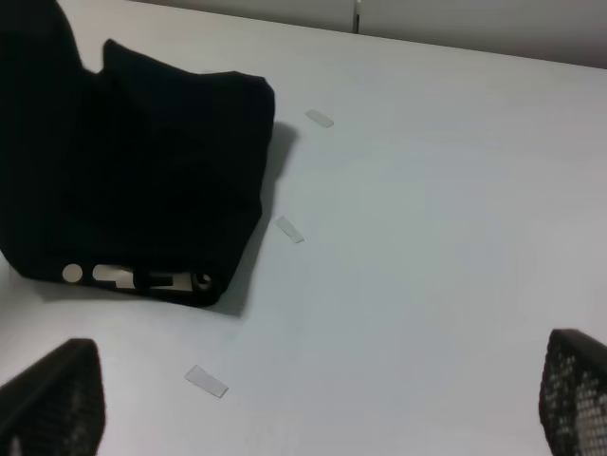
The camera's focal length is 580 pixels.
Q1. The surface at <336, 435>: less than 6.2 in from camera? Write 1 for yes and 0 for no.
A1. 0

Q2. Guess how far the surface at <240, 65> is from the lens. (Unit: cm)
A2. It's roughly 63.8 cm from the lens.

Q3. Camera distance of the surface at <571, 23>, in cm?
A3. It's roughly 64.1 cm from the lens.

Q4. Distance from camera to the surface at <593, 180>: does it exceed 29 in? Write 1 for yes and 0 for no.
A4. 0

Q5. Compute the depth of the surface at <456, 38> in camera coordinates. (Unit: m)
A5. Depth: 0.679 m.

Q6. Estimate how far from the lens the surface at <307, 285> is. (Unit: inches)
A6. Approximately 17.8 in.

